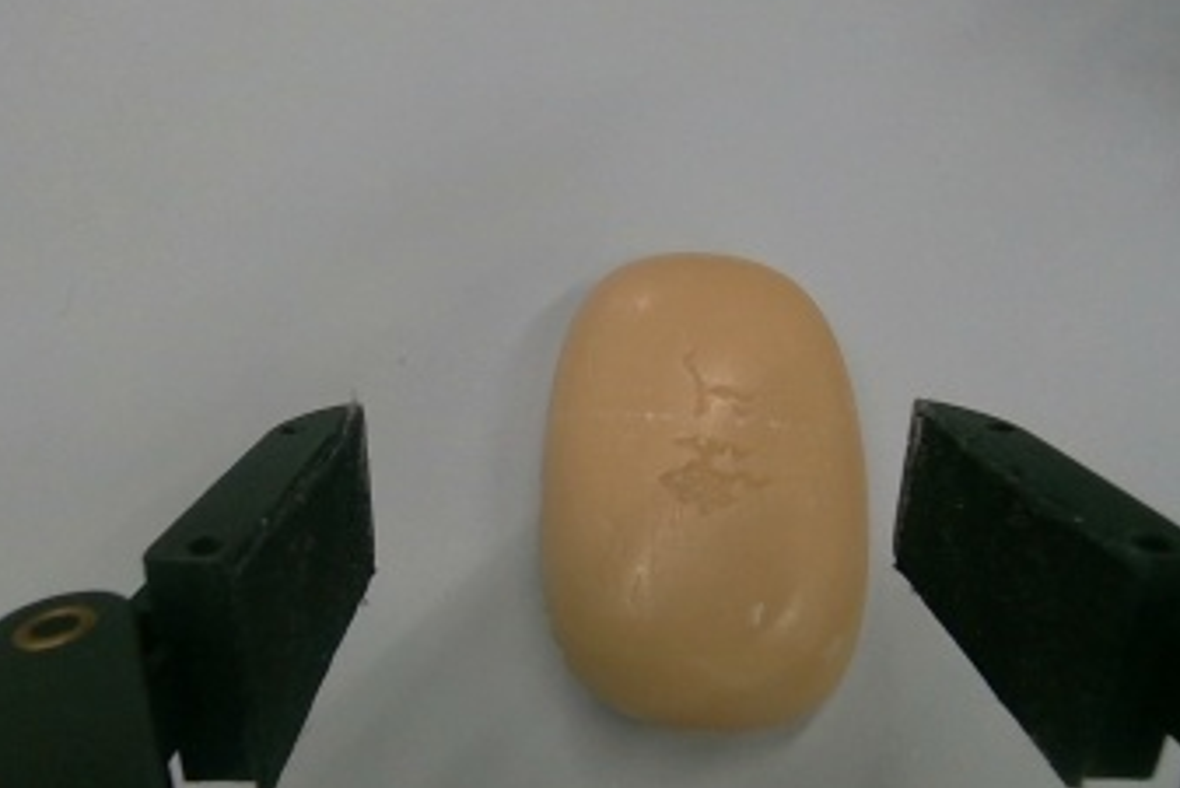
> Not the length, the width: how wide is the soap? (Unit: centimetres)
From the image, the width of the soap is estimated at 5.6 centimetres.
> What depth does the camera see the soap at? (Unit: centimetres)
Looking through the camera, the soap is about 12.7 centimetres away.
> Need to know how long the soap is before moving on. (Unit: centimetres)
Based on the photo, the length of the soap is estimated at 8.8 centimetres.
